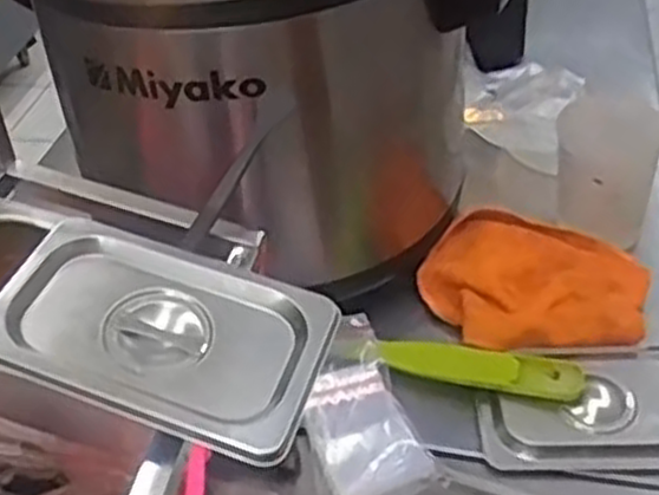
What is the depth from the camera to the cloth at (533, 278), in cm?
74.2
